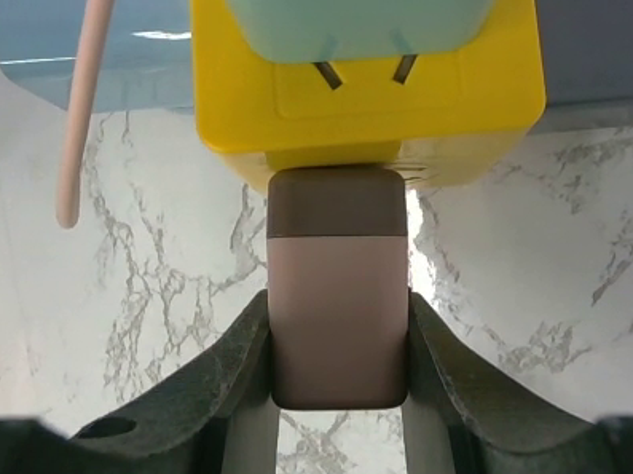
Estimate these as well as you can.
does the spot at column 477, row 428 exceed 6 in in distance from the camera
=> No.
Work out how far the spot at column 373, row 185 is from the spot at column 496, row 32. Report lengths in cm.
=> 3.4 cm.
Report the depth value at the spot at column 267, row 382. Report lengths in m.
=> 0.103 m.
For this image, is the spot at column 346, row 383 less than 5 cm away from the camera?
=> No.
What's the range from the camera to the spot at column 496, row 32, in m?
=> 0.095 m.
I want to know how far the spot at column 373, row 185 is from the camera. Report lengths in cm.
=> 11.4 cm.
